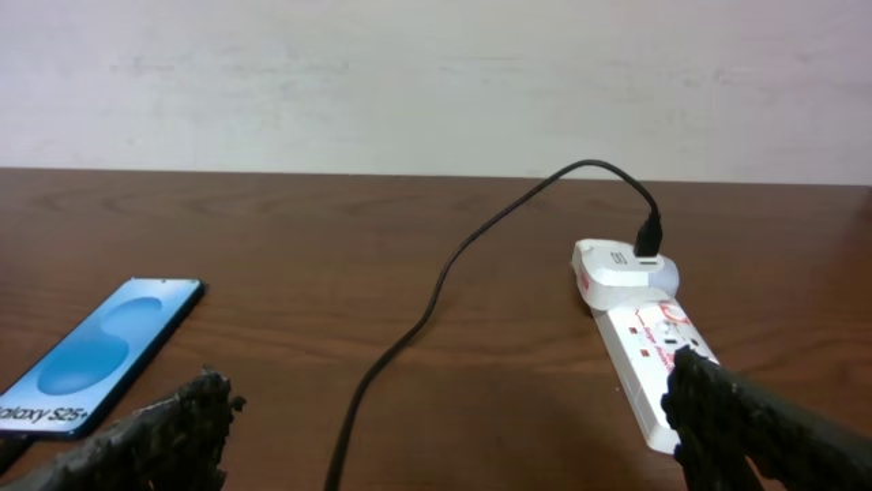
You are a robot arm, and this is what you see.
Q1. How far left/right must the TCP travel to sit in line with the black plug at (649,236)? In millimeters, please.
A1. right 161 mm

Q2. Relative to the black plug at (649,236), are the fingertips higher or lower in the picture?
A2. lower

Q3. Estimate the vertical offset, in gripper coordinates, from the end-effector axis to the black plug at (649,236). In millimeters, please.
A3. down 60 mm

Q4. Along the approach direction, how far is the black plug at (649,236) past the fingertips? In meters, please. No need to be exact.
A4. 0.23 m

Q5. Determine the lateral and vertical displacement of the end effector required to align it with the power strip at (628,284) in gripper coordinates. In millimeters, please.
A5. right 142 mm, then down 90 mm

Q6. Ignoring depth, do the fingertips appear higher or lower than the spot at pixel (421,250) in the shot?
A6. lower

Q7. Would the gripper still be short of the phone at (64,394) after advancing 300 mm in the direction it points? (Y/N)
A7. N

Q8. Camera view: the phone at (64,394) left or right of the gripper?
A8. left

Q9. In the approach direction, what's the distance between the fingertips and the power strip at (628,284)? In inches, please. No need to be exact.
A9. 8 in

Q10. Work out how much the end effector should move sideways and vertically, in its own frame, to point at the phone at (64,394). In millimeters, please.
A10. left 240 mm, then down 137 mm

